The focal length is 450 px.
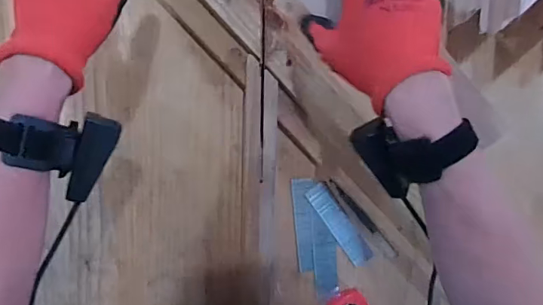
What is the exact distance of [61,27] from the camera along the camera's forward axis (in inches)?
12.69

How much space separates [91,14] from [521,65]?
50.4 cm

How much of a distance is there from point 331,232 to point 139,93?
0.283m

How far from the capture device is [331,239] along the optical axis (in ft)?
1.795

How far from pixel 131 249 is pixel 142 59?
22.4cm

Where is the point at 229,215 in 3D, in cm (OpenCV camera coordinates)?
(-5.1, 7.7, 53.5)

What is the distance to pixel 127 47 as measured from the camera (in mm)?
518

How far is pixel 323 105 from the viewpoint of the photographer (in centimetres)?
51.3

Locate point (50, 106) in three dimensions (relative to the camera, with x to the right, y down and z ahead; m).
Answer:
(-0.155, -0.032, 0.315)

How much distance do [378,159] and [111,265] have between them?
337mm

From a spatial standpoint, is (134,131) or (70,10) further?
(134,131)

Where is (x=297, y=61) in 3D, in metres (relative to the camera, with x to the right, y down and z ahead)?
(0.028, -0.099, 0.501)

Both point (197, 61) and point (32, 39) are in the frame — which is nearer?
point (32, 39)

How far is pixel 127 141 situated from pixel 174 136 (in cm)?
5.4

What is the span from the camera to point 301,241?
1.791 ft

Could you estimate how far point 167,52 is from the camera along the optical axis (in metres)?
0.520

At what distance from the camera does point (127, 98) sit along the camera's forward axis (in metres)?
0.519

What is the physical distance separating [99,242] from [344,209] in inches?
11.67

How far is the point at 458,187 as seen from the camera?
33.5cm

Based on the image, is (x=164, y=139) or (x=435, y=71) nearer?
(x=435, y=71)

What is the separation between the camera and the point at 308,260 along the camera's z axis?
54.7 cm
